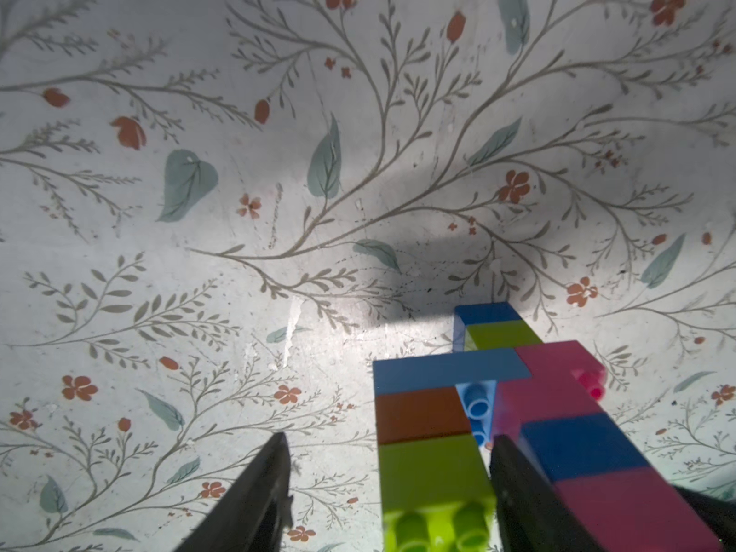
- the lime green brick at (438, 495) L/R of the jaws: right
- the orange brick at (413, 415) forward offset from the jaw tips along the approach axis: 12mm
